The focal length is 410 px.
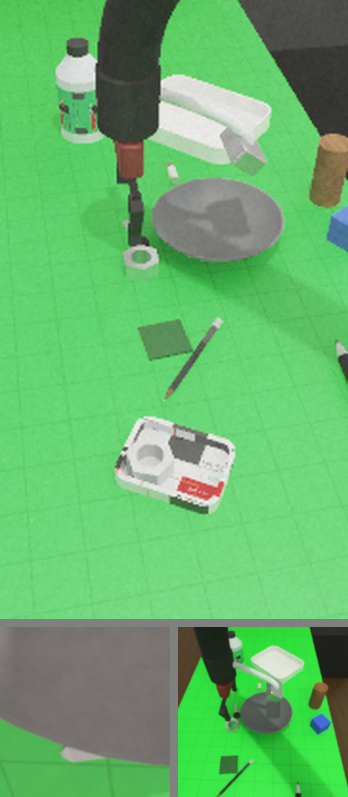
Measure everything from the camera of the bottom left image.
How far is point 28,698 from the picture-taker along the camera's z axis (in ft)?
0.403

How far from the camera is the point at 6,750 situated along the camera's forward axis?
0.586 feet

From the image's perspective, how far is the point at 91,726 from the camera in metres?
0.124

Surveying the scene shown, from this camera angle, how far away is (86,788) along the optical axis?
0.185 metres
